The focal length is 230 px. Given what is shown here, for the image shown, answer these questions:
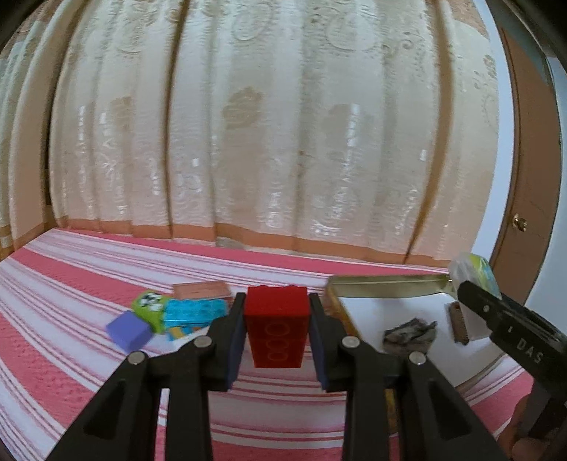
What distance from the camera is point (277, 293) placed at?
10.6cm

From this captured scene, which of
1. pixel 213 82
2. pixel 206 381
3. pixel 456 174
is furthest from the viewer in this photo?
pixel 456 174

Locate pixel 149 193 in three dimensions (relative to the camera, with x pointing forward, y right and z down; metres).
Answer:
(0.370, -0.255, -0.073)

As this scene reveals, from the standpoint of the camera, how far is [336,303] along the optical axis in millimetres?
232

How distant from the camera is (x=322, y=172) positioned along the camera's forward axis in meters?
0.397

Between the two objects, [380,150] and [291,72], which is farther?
[380,150]

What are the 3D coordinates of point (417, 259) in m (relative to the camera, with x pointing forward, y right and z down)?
(0.474, 0.328, 0.067)

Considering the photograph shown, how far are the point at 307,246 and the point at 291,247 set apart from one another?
3.5cm

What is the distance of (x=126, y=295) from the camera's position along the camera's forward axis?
0.781ft

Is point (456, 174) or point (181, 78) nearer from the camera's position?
point (181, 78)

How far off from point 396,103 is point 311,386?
0.493 metres

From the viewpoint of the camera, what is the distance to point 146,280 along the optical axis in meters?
0.280

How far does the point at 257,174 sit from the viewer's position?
0.385 m

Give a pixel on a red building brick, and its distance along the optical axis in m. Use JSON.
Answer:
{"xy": [277, 324], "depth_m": 0.100}

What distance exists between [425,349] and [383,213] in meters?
0.305

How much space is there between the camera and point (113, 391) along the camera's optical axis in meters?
0.041

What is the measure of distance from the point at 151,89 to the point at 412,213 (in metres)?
0.568

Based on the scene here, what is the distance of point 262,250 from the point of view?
435 mm
